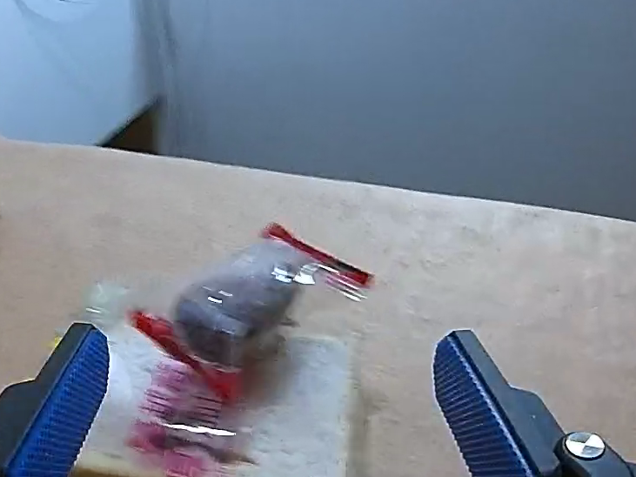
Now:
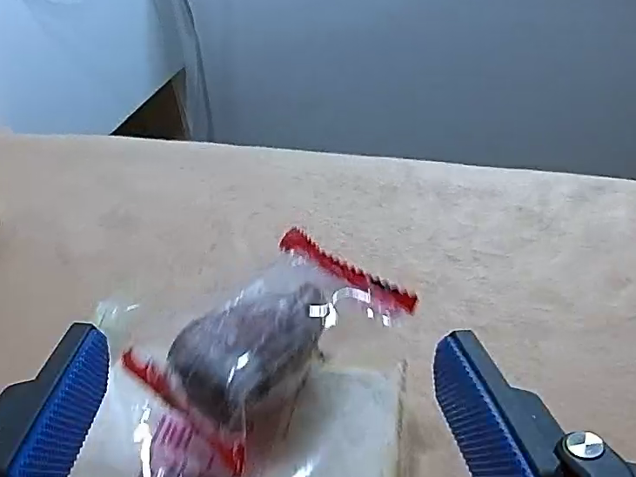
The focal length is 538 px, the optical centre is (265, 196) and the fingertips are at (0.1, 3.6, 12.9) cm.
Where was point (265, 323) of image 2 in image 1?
[252, 285]
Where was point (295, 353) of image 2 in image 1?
[276, 311]
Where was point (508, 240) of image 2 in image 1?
[452, 253]
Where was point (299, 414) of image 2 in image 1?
[274, 367]
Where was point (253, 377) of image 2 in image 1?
[243, 325]
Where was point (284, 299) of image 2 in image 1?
[268, 270]
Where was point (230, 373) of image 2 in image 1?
[224, 321]
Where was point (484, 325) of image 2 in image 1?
[431, 318]
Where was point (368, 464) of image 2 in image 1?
[329, 408]
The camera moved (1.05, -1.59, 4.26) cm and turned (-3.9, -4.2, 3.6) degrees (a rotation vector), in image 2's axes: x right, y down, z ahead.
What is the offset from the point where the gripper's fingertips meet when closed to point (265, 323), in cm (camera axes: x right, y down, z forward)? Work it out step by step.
Match in image 1: (252, 285)
Lens distortion: small
With the camera's turn undone = (252, 285) rotated by (3.9, 4.2, -3.6) degrees = (296, 247)
Disparity in y = 247 − 323 = -76 px
Pixels from centre = 247 − 196 = 51 px
Depth = (focal length × move down − pixels from centre × move ahead) ÷ disparity = (538 × (-1.59) − 51 × 4.26) ÷ (-76) = (-855.42 − 217.26) ÷ (-76) = -1072.68 ÷ (-76) = 14.1 cm
Right of the camera = (x − centre x) × depth ÷ focal length = (265 − 265) × 14.1 ÷ 538 = 0.0 cm
Down from the camera = (y − centre y) × depth ÷ focal length = (323 − 196) × 14.1 ÷ 538 = 3.3 cm
From the fingertips = (right, down, depth) − fingertips = (0.0, 3.3, 14.1) − (0.1, 3.6, 12.9) = (-0.1, -0.3, 1.2) cm
Is that point where the fingertips would close? maybe
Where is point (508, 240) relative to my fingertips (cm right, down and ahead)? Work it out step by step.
Match in image 1: (452, 253)
Lens distortion: significant, but it mostly cancels in the depth
With the camera's turn undone = (452, 253) rotated by (3.9, 4.2, -3.6) degrees = (499, 204)
Disparity in y = 204 − 240 = -36 px
Pixels from centre = 204 − 196 = 8 px
Depth = (focal length × move down − pixels from centre × move ahead) ÷ disparity = (538 × (-1.59) − 8 × 4.26) ÷ (-36) = (-855.42 − 34.08) ÷ (-36) = -889.5 ÷ (-36) = 24.7 cm
Right of the camera ≈ 12.0 cm
Down from the camera ≈ 2.2 cm
From the fingertips = (right, down, depth) − fingertips = (12.0, 2.2, 24.7) − (0.1, 3.6, 12.9) = (11.9, -1.4, 11.8) cm
Is that point where the fingertips would close? no
